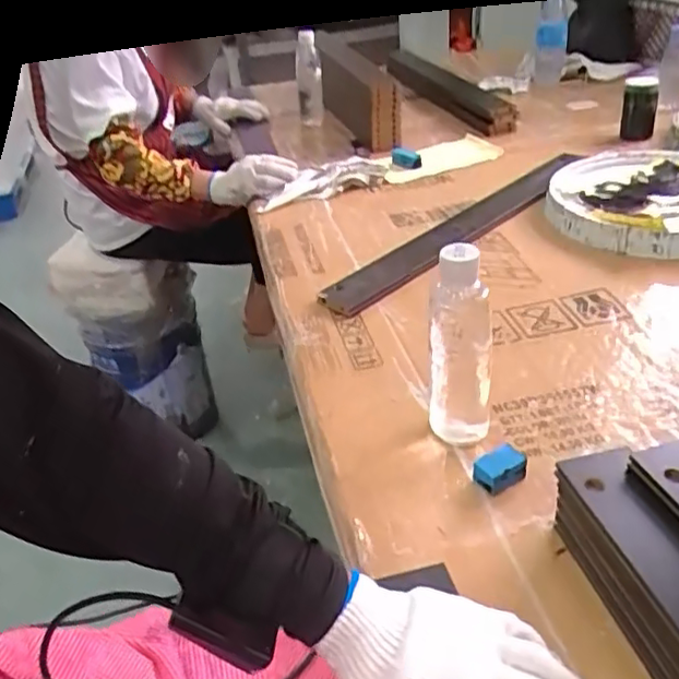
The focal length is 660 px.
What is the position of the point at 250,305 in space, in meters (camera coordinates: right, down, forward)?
(-0.210, -0.081, 1.565)

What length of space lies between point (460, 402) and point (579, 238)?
12.92 inches

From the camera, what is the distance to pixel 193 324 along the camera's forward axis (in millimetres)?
1506

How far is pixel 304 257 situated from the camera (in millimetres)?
874

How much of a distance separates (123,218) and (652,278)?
0.866 metres

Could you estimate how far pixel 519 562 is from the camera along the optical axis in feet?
1.670

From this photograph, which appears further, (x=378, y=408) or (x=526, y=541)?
(x=378, y=408)

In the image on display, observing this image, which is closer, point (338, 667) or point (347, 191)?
point (338, 667)

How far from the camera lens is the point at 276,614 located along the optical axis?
0.409m

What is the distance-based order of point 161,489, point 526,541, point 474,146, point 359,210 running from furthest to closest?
point 474,146
point 359,210
point 526,541
point 161,489

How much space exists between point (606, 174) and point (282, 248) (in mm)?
454

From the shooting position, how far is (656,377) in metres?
0.637

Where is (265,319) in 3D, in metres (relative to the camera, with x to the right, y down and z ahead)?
(-0.164, -0.045, 1.474)

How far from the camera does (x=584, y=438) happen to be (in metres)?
0.593

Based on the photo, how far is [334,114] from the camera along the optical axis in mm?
1227

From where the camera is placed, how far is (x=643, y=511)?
1.500 feet

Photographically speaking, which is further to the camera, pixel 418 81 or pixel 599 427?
pixel 418 81

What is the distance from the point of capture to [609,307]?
2.382 ft

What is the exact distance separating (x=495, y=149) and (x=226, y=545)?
84.5 centimetres

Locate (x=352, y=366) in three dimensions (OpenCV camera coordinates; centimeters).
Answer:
(1.4, 2.9, 71.8)

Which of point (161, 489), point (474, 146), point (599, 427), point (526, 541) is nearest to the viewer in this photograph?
point (161, 489)

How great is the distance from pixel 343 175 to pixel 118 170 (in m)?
0.351

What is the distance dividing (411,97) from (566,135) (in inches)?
11.93
